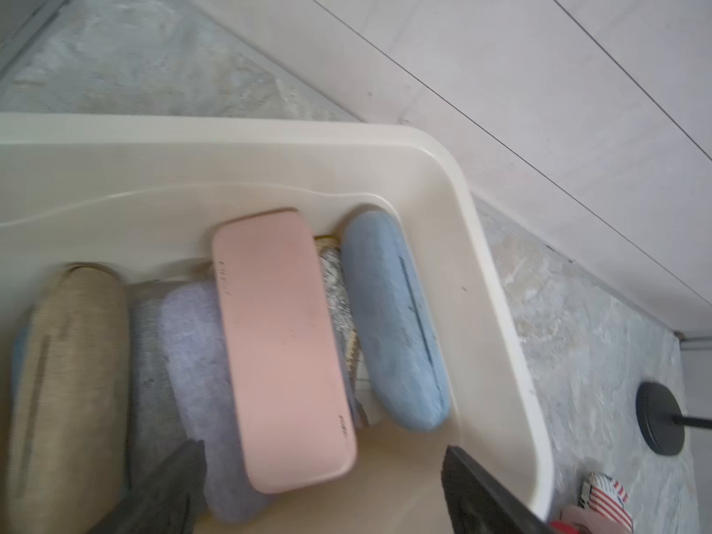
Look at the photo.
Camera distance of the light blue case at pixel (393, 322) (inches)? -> Maybe 8.5 in.
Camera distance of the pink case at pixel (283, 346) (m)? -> About 0.187 m.
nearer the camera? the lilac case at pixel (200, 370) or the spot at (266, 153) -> Closer: the spot at (266, 153)
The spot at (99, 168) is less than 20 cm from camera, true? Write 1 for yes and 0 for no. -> 1
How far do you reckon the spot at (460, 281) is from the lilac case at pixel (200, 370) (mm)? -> Roughly 187 mm in a straight line.
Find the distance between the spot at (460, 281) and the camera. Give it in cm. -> The depth is 20.9 cm.
